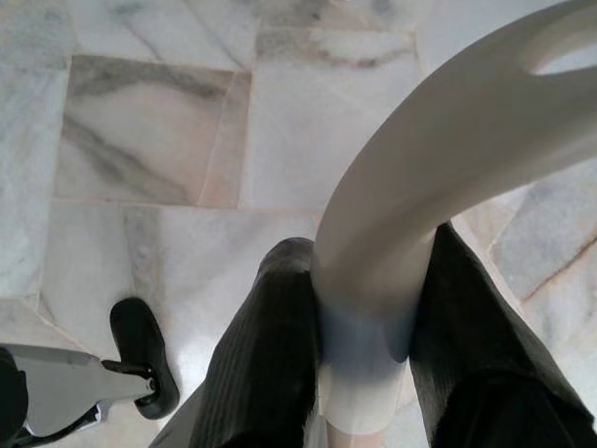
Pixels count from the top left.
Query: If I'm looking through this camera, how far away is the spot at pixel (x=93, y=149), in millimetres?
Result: 657 mm
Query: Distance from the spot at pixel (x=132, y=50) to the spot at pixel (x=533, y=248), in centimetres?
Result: 77.2 cm
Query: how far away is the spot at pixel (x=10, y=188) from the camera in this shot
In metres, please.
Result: 0.650 m
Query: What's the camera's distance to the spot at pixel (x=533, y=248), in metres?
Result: 0.690 m
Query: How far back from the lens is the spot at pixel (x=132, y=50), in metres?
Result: 0.669 m
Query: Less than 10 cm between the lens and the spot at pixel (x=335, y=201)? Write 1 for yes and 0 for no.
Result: 1
